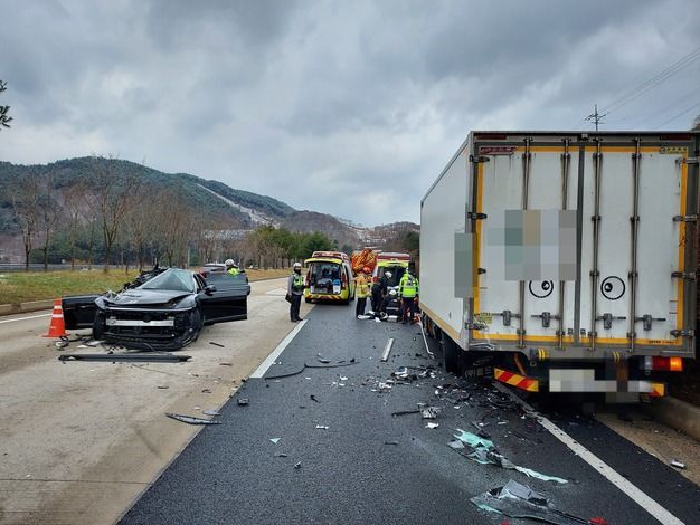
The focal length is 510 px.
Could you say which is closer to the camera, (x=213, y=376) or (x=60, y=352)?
(x=213, y=376)

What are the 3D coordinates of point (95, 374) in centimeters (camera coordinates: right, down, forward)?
(-369, 163, 744)

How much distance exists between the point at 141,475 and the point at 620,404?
548 centimetres

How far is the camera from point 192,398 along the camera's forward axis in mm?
6361

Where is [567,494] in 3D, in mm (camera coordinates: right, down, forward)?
(1608, 1716, 3797)

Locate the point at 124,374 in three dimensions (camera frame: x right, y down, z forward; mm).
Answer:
(-3292, 1642, 7498)

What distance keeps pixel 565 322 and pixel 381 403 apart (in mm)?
2353

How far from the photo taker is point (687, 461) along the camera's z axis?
14.8ft

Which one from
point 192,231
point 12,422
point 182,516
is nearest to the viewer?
point 182,516

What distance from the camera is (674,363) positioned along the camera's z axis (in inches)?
211

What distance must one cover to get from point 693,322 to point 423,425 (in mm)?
3025

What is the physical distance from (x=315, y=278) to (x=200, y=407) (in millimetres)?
16075

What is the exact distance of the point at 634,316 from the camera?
5.44 metres

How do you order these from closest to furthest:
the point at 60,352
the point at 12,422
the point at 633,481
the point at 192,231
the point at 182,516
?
the point at 182,516, the point at 633,481, the point at 12,422, the point at 60,352, the point at 192,231

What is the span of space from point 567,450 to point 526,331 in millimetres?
1304

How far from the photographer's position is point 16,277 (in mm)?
24016

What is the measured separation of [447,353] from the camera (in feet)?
25.5

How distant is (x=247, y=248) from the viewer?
68122mm

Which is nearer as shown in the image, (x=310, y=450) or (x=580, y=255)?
(x=310, y=450)

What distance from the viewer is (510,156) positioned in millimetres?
5620

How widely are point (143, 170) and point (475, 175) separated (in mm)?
35090

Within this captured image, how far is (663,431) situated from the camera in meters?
5.41

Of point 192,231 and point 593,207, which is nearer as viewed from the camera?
point 593,207
